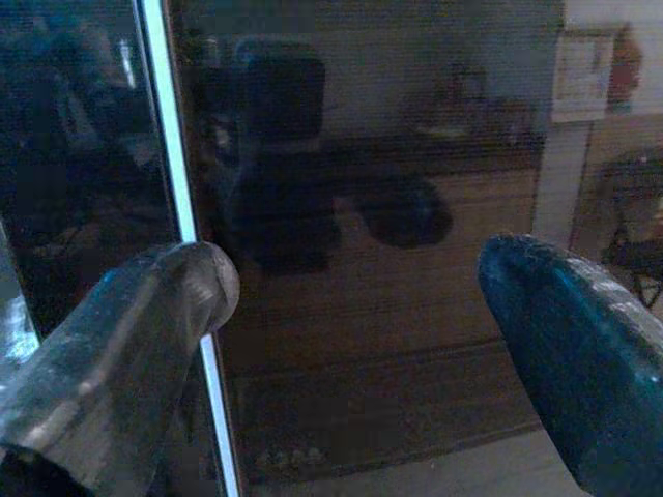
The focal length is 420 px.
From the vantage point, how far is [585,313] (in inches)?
2.69

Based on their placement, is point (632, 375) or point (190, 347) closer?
point (632, 375)

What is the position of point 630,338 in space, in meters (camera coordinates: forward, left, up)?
(0.060, -0.043, -0.014)

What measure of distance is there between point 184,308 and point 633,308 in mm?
73

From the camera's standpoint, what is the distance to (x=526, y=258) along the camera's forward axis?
7.5 cm

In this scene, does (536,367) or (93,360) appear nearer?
(93,360)

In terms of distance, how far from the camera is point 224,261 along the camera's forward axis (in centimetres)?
10.0

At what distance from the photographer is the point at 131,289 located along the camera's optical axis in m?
0.07

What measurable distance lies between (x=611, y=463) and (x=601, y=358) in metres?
0.01

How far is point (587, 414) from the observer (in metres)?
0.07

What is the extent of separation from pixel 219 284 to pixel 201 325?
10mm

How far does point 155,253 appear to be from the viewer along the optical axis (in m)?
0.08

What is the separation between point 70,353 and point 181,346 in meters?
0.02

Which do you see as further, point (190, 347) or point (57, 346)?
point (190, 347)

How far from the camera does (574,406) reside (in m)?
0.07

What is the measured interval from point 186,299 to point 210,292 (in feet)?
0.04

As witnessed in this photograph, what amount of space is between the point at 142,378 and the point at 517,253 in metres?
0.07

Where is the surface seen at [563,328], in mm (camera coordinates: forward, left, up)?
(73, -40, -15)

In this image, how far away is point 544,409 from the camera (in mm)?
70

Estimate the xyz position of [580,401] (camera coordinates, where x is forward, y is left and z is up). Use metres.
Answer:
(0.066, -0.039, -0.025)

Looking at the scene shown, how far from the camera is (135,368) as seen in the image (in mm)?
63
